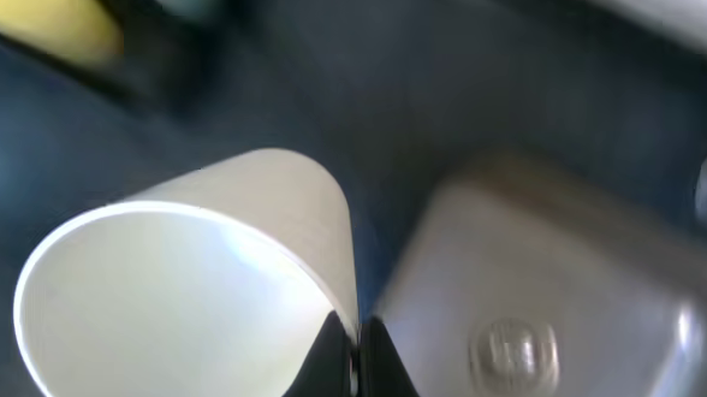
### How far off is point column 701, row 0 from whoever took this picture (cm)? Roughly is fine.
approximately 32 centimeters

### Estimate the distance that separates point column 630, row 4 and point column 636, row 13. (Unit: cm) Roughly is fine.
approximately 1 centimeter

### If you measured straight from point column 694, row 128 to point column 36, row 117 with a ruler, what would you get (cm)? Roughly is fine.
approximately 57 centimeters

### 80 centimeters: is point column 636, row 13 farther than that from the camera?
no

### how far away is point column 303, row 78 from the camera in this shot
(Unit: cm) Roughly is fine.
approximately 34 centimeters

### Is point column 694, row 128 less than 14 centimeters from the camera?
no

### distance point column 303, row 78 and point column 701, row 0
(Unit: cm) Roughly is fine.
approximately 33 centimeters

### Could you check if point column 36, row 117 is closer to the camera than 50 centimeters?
yes

